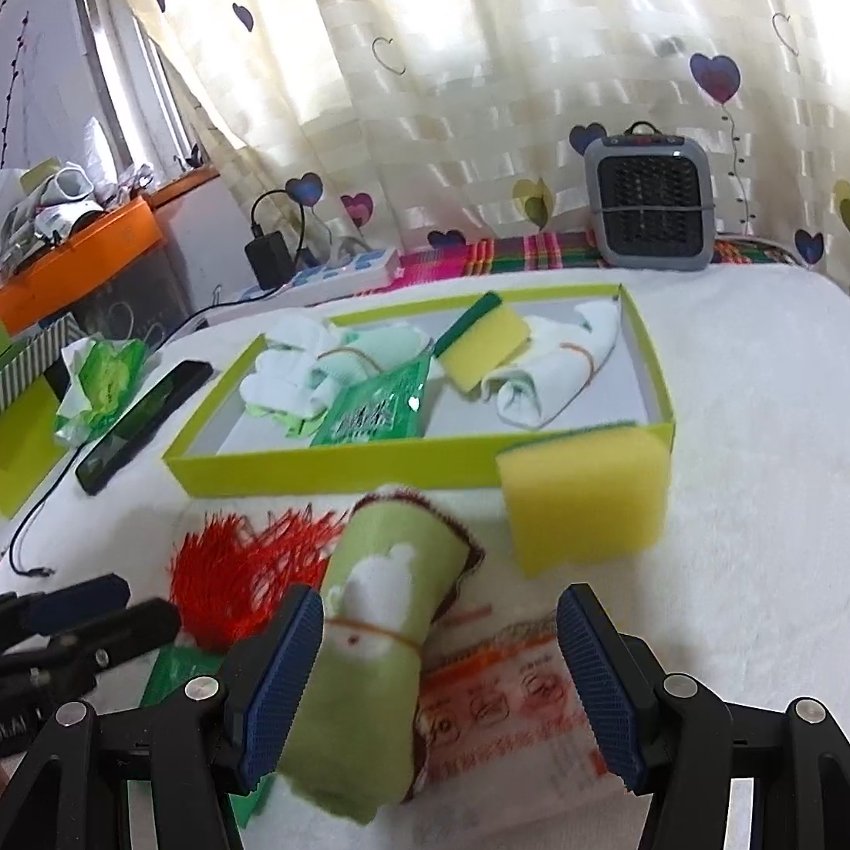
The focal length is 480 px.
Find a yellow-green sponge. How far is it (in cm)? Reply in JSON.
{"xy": [485, 337], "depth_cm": 23.4}
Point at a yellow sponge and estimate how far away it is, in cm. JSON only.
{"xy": [581, 490], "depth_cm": 15.4}
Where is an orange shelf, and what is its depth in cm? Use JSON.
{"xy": [69, 272], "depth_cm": 40.4}
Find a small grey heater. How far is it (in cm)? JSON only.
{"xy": [649, 195], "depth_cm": 33.5}
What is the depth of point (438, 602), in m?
0.158
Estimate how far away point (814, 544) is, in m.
0.152
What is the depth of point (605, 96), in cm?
36.1
